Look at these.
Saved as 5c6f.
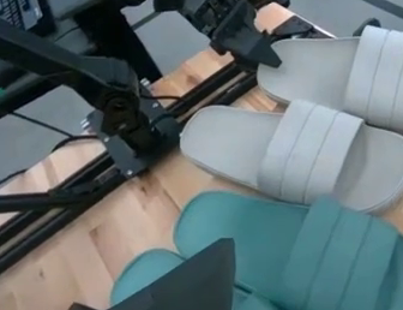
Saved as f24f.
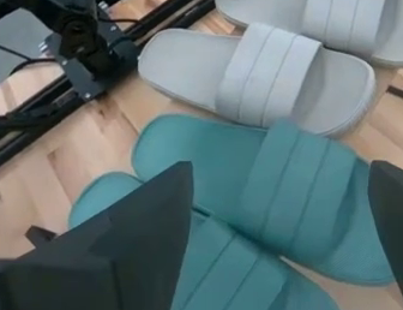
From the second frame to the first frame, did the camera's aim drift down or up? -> Up
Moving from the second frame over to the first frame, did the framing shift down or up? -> Up
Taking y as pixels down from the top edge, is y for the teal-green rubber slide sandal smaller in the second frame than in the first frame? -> Yes
